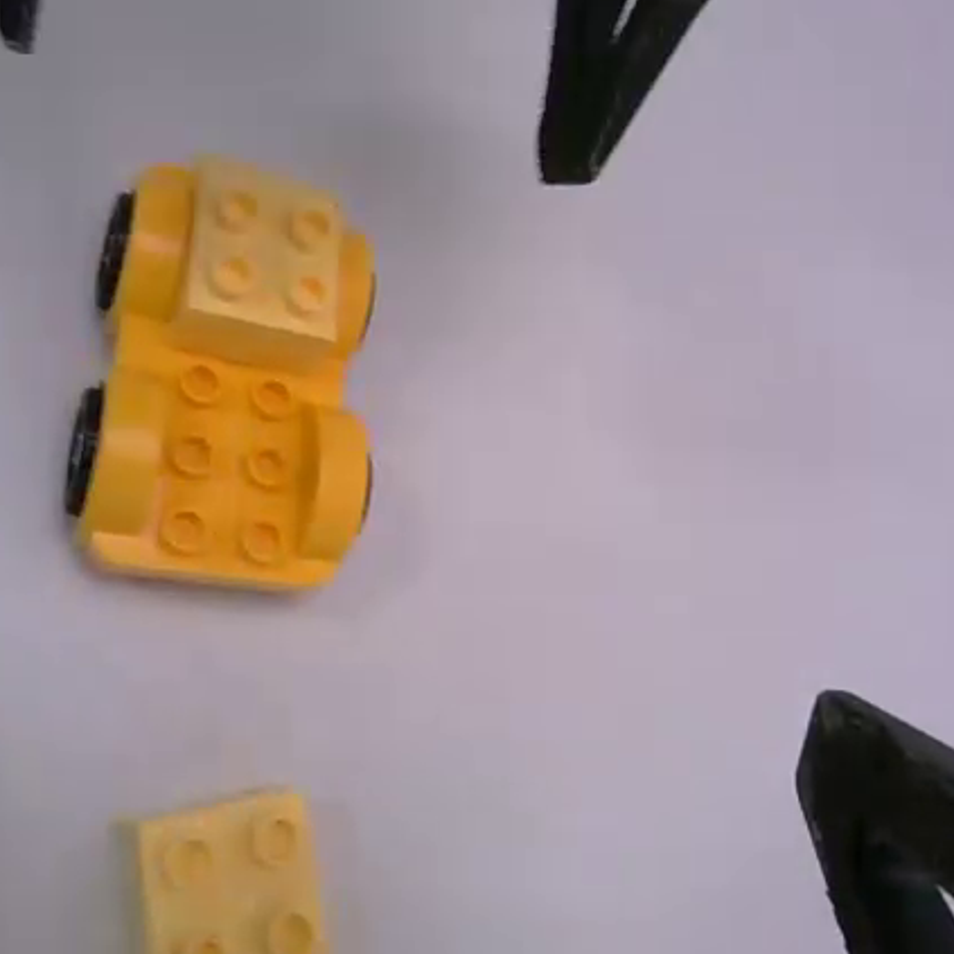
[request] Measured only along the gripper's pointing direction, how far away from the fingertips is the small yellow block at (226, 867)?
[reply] Something like 0.038 metres.
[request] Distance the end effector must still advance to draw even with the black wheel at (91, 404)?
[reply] That'd be 0.087 metres.
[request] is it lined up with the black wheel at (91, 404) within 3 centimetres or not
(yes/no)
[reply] No
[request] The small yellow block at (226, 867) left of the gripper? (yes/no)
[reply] Yes
